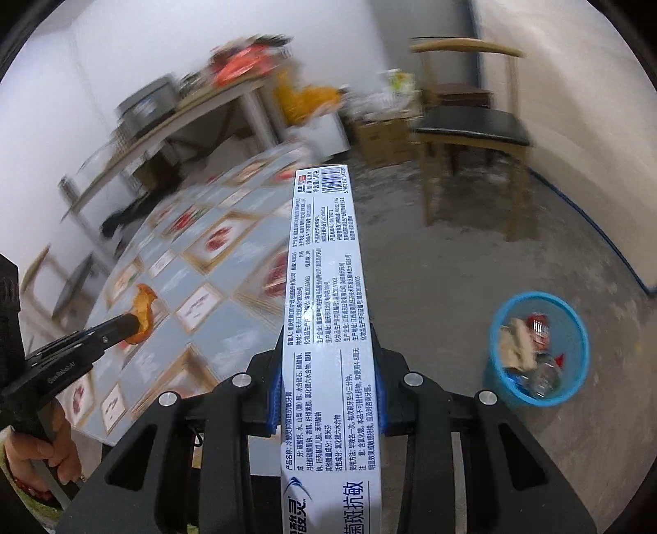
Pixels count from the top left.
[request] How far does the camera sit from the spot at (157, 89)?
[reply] 23.7 inches
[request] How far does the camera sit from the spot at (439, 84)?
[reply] 40.2 inches
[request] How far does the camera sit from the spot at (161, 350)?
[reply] 10.4 inches
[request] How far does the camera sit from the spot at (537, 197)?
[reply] 33.9 inches
